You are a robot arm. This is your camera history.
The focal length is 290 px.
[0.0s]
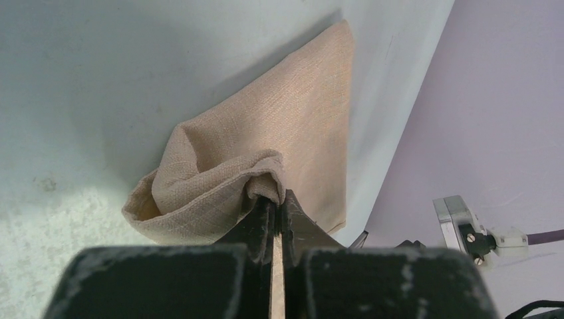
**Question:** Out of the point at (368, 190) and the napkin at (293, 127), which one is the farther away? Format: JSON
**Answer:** {"estimate": "point at (368, 190)"}

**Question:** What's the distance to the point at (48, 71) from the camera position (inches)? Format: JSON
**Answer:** {"estimate_in": 3.4}

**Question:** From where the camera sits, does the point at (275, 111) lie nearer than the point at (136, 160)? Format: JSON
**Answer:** {"estimate": false}

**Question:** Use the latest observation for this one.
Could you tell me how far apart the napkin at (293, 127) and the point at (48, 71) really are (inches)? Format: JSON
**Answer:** {"estimate_in": 5.2}

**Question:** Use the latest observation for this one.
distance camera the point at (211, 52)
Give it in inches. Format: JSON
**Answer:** {"estimate_in": 5.1}

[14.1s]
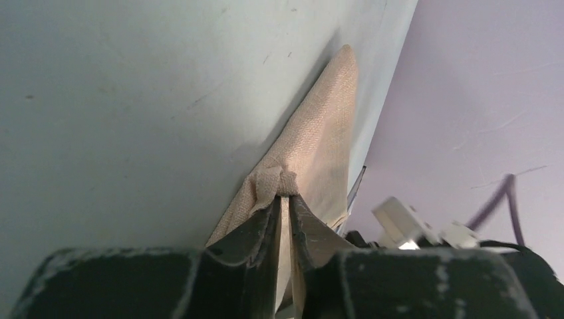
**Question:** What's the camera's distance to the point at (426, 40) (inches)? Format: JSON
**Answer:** {"estimate_in": 19.4}

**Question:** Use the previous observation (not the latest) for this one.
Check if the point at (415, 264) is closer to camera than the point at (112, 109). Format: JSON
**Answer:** {"estimate": true}

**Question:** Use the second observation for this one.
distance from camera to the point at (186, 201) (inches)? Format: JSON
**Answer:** {"estimate_in": 3.4}

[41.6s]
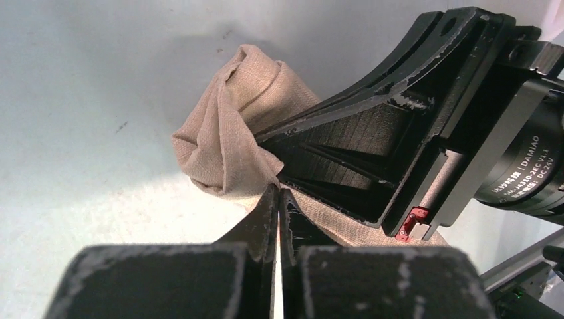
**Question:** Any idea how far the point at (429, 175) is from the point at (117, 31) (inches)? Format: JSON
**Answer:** {"estimate_in": 5.9}

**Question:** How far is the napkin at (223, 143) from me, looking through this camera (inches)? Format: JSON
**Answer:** {"estimate_in": 5.2}

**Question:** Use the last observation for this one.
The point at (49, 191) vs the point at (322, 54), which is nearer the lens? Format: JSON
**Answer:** {"estimate": "point at (49, 191)"}

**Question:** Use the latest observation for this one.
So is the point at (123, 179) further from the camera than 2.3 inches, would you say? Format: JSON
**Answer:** {"estimate": true}

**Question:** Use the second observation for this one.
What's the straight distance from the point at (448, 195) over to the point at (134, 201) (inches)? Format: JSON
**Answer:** {"estimate_in": 28.0}

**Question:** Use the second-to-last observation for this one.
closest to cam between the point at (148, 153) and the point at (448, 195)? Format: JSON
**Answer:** {"estimate": "point at (148, 153)"}

